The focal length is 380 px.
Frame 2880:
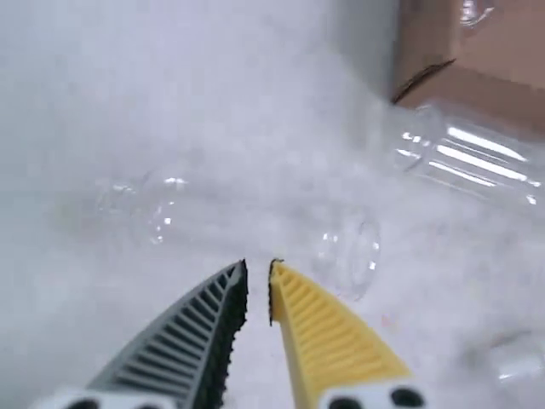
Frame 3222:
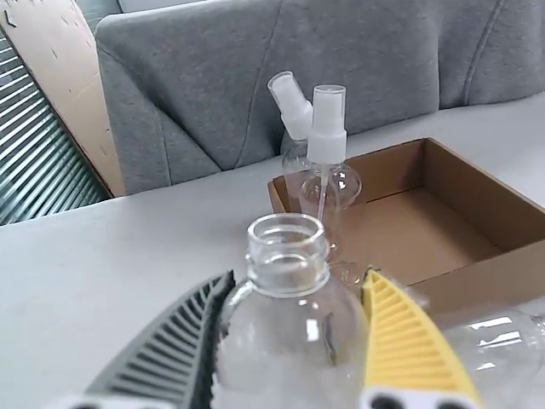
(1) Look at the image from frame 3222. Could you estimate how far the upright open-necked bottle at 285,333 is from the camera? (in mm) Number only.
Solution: 96
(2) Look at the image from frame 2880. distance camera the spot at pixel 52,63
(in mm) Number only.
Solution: 175
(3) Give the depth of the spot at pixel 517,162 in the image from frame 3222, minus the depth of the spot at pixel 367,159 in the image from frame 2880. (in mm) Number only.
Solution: 183
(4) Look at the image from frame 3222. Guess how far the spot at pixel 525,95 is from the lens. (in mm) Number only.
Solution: 457
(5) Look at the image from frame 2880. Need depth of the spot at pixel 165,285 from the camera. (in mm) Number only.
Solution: 174
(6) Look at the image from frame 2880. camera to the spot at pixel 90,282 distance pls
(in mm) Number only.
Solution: 170
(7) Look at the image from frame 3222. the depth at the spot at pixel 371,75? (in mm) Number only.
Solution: 387
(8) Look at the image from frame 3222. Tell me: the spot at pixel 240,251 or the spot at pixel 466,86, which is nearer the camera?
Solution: spot at pixel 240,251
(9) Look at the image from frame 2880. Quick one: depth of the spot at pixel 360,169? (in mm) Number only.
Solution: 187
